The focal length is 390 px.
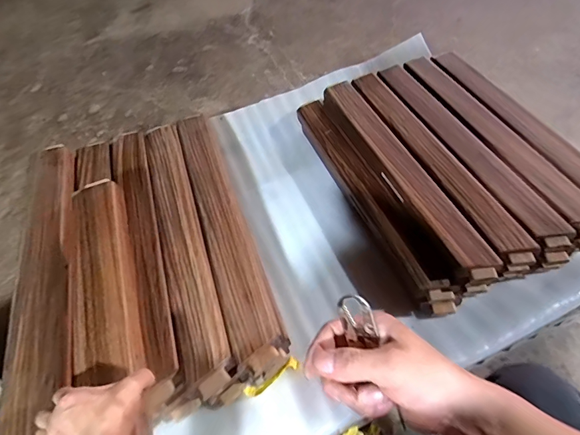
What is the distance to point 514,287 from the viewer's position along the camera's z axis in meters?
0.75

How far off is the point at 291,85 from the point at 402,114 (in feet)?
2.74

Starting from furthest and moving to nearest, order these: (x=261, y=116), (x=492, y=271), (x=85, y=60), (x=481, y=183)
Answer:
(x=85, y=60) > (x=261, y=116) > (x=481, y=183) > (x=492, y=271)

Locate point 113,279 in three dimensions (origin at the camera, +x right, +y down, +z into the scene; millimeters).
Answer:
(-262, 93, 606)

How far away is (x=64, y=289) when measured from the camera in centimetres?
69.9

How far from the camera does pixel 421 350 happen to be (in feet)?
0.95

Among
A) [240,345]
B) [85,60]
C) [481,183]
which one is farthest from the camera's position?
[85,60]

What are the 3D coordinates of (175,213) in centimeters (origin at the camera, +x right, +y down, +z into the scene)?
(-23.4, -0.9, 82.4)

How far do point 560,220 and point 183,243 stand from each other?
2.403 feet

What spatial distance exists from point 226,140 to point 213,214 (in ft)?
1.47

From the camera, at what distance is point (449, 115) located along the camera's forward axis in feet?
3.17

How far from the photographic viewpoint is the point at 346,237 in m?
0.90

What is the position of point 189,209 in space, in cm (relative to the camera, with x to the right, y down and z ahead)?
(-20.6, -1.7, 82.6)

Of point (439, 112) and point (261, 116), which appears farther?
point (261, 116)

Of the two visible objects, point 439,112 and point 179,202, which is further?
point 439,112

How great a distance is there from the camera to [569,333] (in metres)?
0.86

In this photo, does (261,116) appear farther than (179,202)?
Yes

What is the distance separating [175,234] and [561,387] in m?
0.66

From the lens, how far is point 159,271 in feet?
2.40

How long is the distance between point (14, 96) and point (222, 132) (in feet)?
4.07

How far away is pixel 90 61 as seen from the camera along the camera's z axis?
2.09 metres

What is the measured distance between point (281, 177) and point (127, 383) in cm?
68.7

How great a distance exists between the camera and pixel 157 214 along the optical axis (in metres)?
0.83
